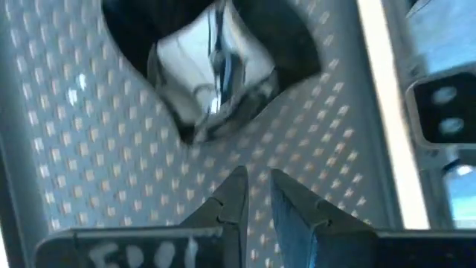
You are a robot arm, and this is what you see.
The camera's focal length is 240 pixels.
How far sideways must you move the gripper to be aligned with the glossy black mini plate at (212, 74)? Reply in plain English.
Seen from the wrist camera, the glossy black mini plate at (212, 74) is offset from the fingertips by 27 mm left.
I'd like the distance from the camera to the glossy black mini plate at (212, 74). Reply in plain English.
From where the picture was taken, the glossy black mini plate at (212, 74) is about 147 mm away.
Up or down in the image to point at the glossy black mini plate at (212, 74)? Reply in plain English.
To aim directly at the glossy black mini plate at (212, 74), the end effector must shift, in its own camera frame, up.
